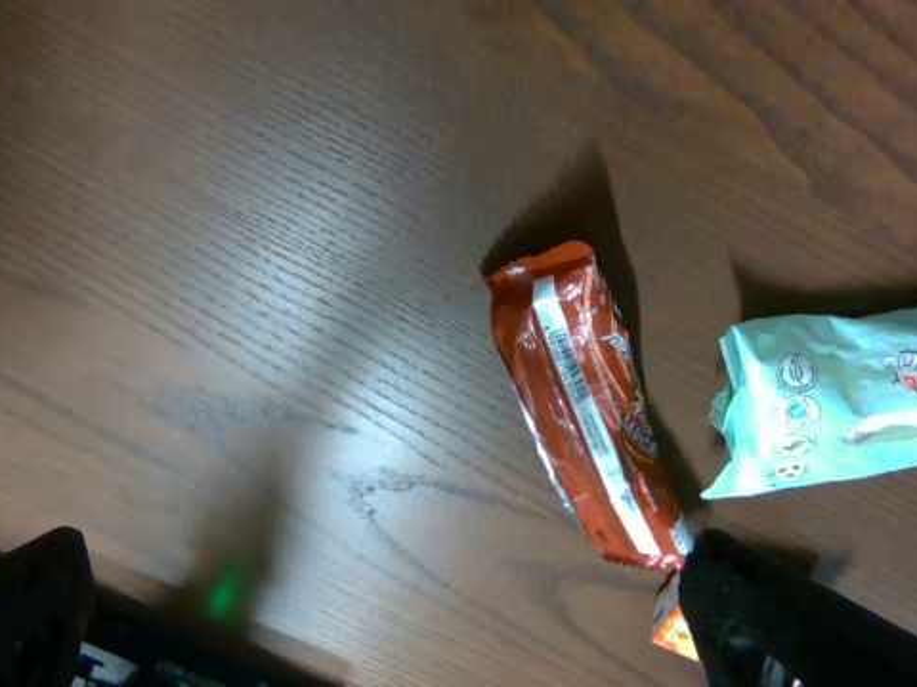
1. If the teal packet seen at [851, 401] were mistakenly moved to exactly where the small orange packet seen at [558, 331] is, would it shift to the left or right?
left
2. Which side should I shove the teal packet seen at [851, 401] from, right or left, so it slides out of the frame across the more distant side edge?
right
